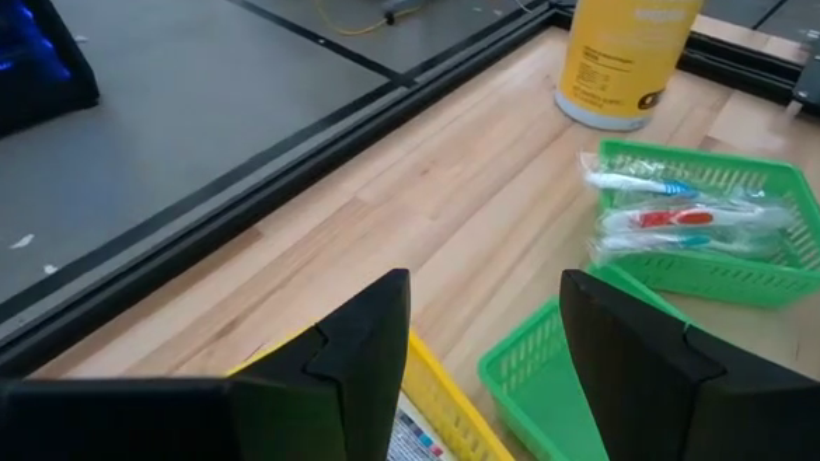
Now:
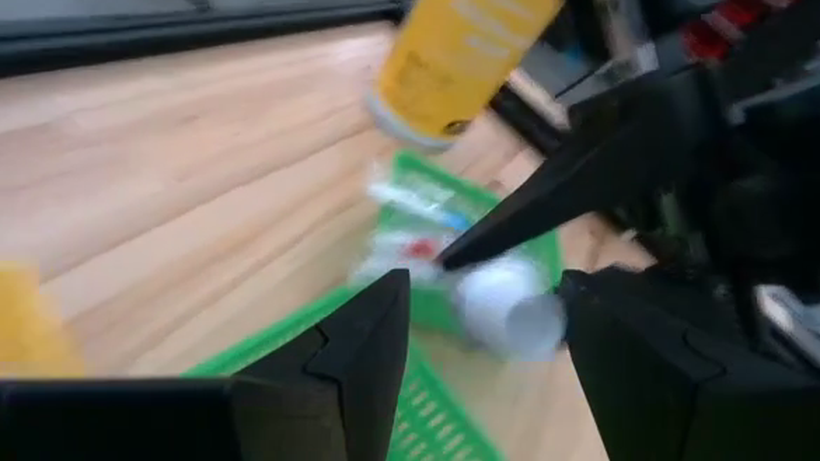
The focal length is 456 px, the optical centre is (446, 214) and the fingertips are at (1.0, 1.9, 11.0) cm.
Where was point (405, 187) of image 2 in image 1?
[617, 169]
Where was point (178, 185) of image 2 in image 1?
[434, 223]
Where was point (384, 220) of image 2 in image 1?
[607, 205]
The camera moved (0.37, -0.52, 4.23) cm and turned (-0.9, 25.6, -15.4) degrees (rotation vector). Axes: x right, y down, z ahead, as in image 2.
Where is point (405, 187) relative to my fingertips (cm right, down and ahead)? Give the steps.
Same point in image 1: (617, 169)
Lens distortion: small
Without the rotation = (617, 169) rotated by (0.9, -25.6, 15.4) degrees = (414, 182)
Disparity in x = 414 - 405 = 9 px, too small to triangulate
Depth by eye ≈ 31.3 cm
Right of the camera = (x - centre x) × depth / focal length = (405 - 446) × 31.3 / 456 = -2.8 cm
Down from the camera = (y - centre y) × depth / focal length = (187 - 214) × 31.3 / 456 = -1.9 cm
Offset = (right, down, depth) - fingertips = (-2.8, -1.9, 31.3) - (1.0, 1.9, 11.0) = (-3.8, -3.8, 20.3) cm
Would closing now pinch that exact spot? no
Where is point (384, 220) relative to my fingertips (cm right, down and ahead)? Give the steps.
Same point in image 1: (607, 205)
Lens distortion: small
Without the rotation = (607, 205) rotated by (0.9, -25.6, 15.4) degrees = (397, 213)
Disparity in x = 397 - 384 = 13 px
Pixels from centre = 397 - 446 = -49 px
Depth = (focal length × move right - pixels from centre × move ahead) / disparity = (456 × 0.37 - (-49) × 4.23) / 13 = (168.72 - (-207.27)) / 13 = 375.99 / 13 = 28.9 cm
Right of the camera = (x - centre x) × depth / focal length = (384 - 446) × 28.9 / 456 = -3.9 cm
Down from the camera = (y - centre y) × depth / focal length = (220 - 214) × 28.9 / 456 = 0.4 cm
Offset = (right, down, depth) - fingertips = (-3.9, 0.4, 28.9) - (1.0, 1.9, 11.0) = (-4.9, -1.5, 17.9) cm
Would closing now pinch that exact spot? no
